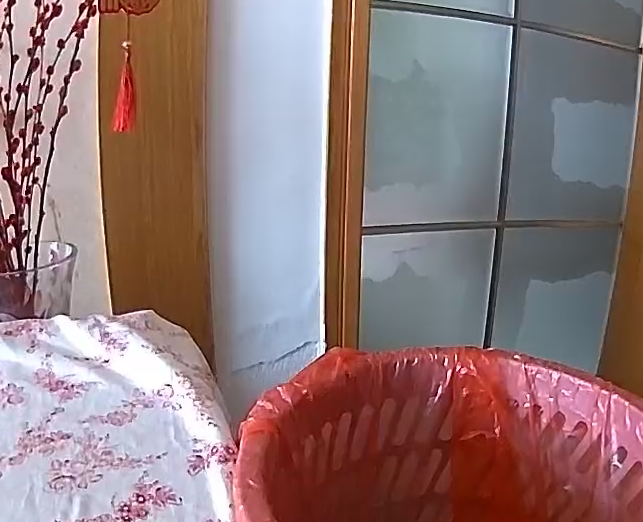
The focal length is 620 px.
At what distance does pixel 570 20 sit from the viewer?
1.426 metres

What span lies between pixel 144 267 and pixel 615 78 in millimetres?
1312

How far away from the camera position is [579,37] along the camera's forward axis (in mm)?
1447

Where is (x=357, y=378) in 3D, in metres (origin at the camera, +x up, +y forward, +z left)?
(-0.082, 0.429, -0.025)

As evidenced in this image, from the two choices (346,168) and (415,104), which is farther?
(415,104)

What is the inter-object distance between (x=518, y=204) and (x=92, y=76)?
3.555 ft

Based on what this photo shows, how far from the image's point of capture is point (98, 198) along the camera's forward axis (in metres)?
0.925

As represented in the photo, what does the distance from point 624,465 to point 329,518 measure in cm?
21.6

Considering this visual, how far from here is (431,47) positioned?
1349 mm

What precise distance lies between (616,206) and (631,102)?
1.010 ft

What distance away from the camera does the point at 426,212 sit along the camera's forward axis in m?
1.461

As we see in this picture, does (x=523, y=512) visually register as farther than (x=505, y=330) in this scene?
No

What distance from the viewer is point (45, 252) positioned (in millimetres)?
717

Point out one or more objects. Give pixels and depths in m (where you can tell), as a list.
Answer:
- frosted glass door [486, 119]
- red plastic bag [476, 479]: 0.461 m

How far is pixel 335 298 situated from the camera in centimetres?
107.7

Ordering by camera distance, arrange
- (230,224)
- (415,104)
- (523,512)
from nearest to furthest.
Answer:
(523,512)
(230,224)
(415,104)

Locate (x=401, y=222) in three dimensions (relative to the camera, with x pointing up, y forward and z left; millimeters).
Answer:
(92, 1450, -186)

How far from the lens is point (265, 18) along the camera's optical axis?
36.63 inches
